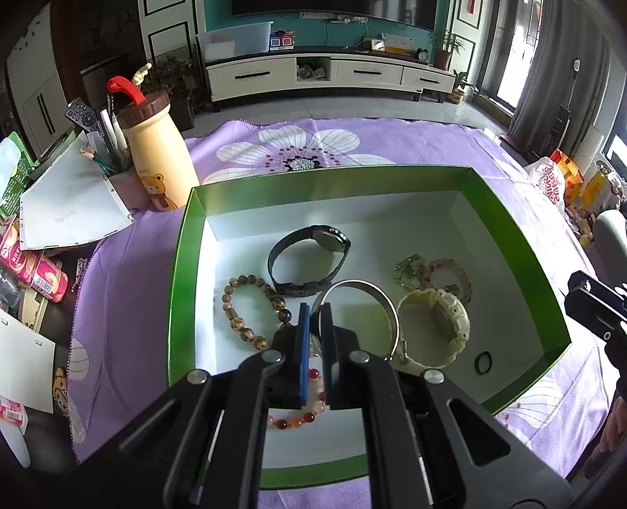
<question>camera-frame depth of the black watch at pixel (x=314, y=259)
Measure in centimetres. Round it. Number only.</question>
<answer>22</answer>
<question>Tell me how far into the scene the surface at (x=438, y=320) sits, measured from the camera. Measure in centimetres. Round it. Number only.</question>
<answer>17</answer>
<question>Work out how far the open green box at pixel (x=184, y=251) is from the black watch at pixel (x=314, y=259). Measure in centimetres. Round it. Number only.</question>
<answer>12</answer>
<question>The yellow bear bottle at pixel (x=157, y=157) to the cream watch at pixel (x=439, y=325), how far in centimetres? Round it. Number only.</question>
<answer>32</answer>
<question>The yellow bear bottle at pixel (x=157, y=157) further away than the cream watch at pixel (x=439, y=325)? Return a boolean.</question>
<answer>true</answer>
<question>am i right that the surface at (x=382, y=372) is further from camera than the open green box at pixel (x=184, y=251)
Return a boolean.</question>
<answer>false</answer>
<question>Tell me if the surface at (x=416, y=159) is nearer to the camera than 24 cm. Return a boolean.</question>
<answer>false</answer>
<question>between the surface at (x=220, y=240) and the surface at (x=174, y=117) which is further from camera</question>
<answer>surface at (x=174, y=117)</answer>
